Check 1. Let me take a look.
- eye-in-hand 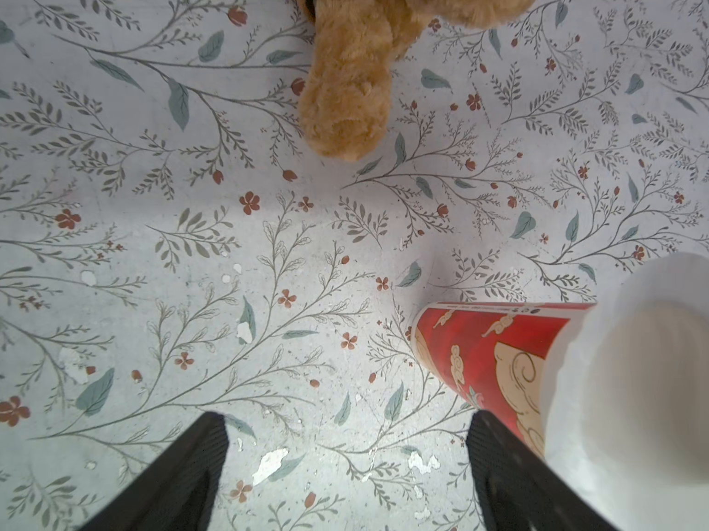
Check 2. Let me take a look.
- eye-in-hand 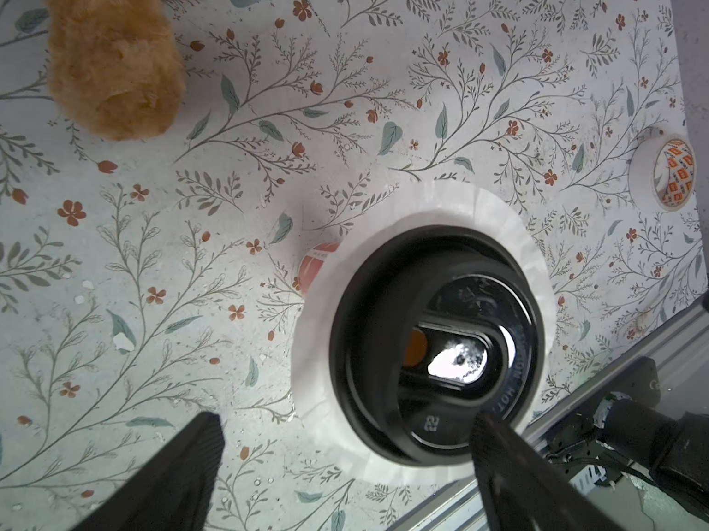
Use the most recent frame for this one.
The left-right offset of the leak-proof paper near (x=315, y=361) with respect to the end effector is 1.4 cm left.
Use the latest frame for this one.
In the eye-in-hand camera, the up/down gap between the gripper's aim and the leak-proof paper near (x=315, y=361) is 0.3 cm up.
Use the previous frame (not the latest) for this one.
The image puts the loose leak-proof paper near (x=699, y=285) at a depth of 11.5 cm.
